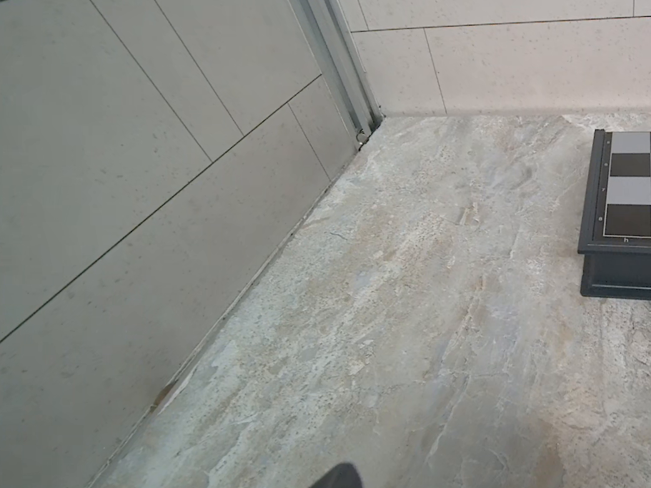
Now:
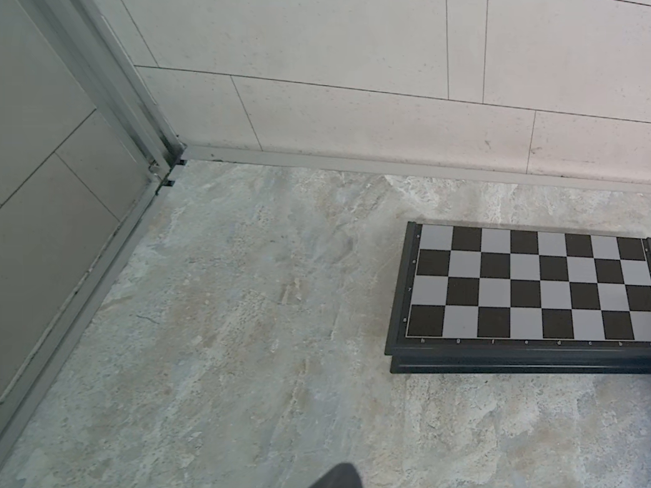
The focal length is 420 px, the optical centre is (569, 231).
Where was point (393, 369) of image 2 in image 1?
[585, 290]
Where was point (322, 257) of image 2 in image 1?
[501, 184]
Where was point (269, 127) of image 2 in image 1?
[455, 85]
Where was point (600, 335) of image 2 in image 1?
out of view
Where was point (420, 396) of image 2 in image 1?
[621, 324]
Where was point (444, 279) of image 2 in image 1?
[646, 179]
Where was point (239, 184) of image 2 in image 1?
[427, 131]
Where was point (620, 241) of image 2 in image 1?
out of view
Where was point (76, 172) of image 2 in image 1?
[303, 120]
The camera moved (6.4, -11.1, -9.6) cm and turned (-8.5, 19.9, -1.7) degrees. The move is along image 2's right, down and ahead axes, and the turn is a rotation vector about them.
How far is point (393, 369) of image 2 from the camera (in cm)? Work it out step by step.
In image 1: (585, 290)
Lens distortion: small, but non-square pixels can throw off triangulation
Estimated depth ≈ 34.4 cm
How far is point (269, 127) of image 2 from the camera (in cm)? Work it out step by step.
In image 1: (455, 85)
Lens distortion: small, but non-square pixels can throw off triangulation
Estimated depth ≈ 46.2 cm
